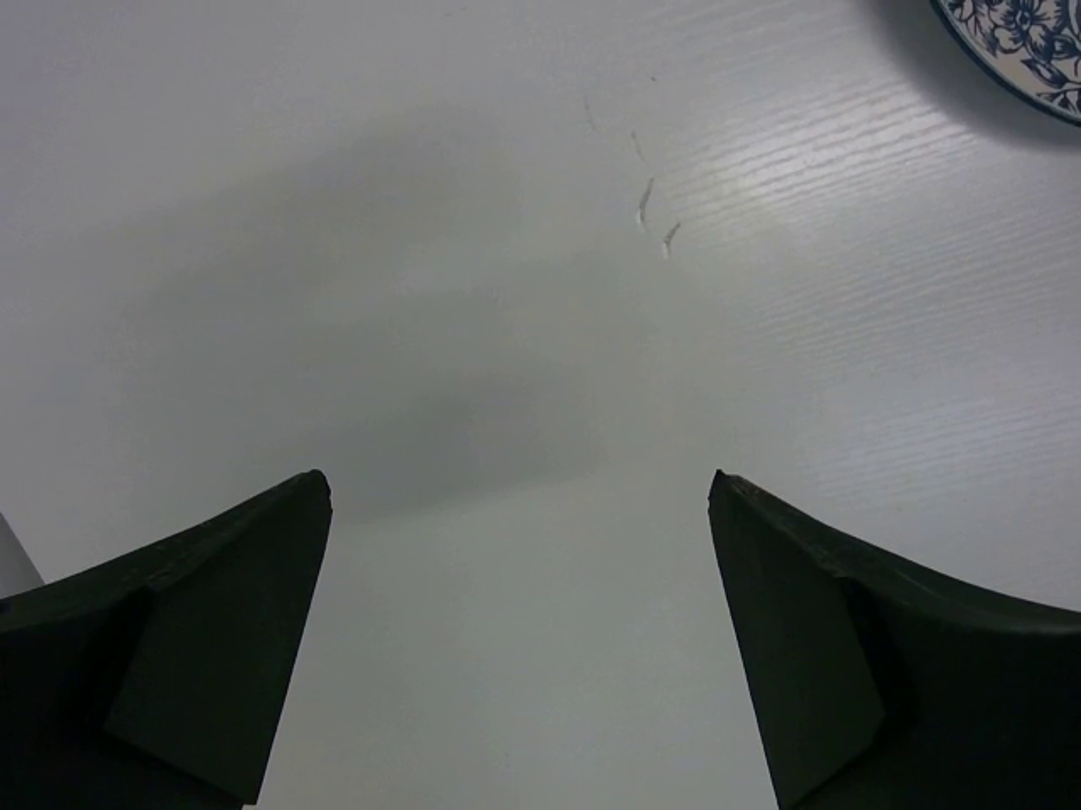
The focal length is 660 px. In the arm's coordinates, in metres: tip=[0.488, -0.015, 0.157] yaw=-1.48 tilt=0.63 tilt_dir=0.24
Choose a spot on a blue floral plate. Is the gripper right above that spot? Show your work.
Blue floral plate: at (1026, 41)
Where the gripper would land: (563, 367)
Offset right in the picture ≈ 0.157 m
Offset up in the picture ≈ 0.118 m
Picture right, in the arm's axes = (cos(yaw), sin(yaw)) = (cos(-1.48), sin(-1.48)) = (0.091, -0.996)
Picture up, in the arm's axes = (-sin(yaw), cos(yaw)) = (0.996, 0.091)
Move = offset right · picture right + offset up · picture up = 0.157 · (0.091, -0.996) + 0.118 · (0.996, 0.091) = (0.132, -0.146) m
Goal = tip + move = (0.488, -0.015) + (0.132, -0.146) = (0.620, -0.161) m
Distance to move = √(0.132² + (-0.146)²) = 0.197 m
Lined up (within 0.02 m)? 0.197 ≥ 0.02, so no
